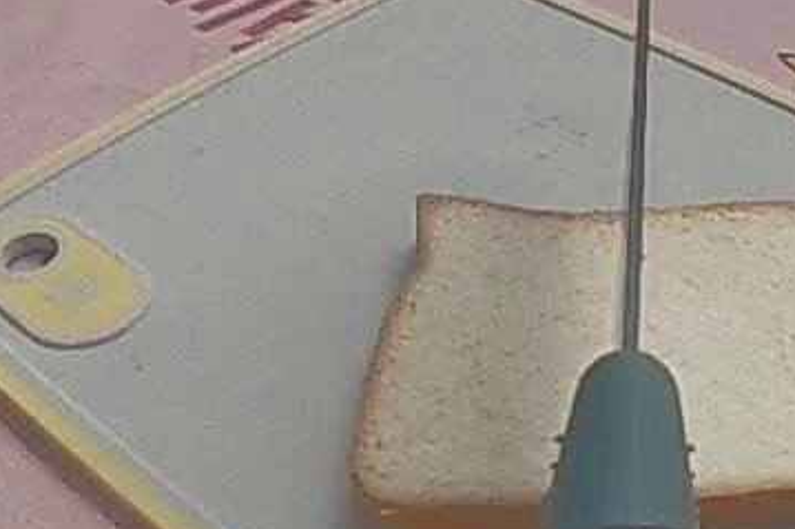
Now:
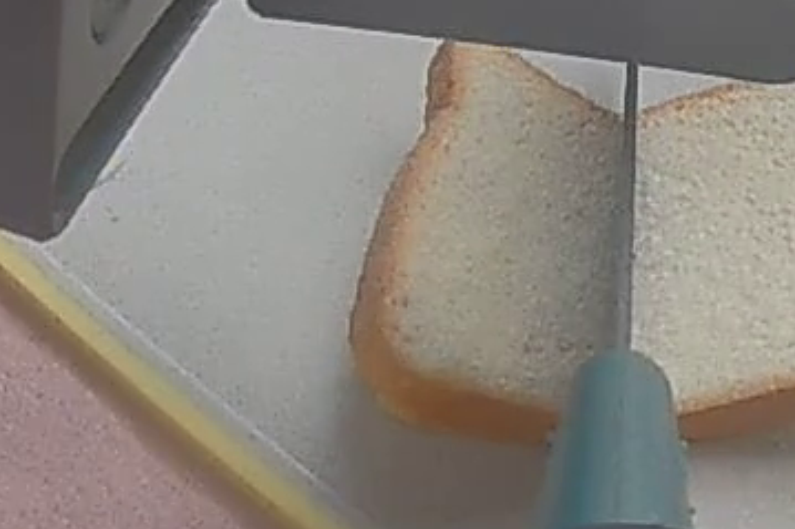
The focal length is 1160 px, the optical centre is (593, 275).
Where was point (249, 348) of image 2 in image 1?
[261, 491]
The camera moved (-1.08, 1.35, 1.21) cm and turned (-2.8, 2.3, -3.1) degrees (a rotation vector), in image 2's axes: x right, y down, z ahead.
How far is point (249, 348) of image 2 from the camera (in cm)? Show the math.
In image 1: (261, 491)
Lens distortion: too large to triangulate
Depth ≈ 18.5 cm
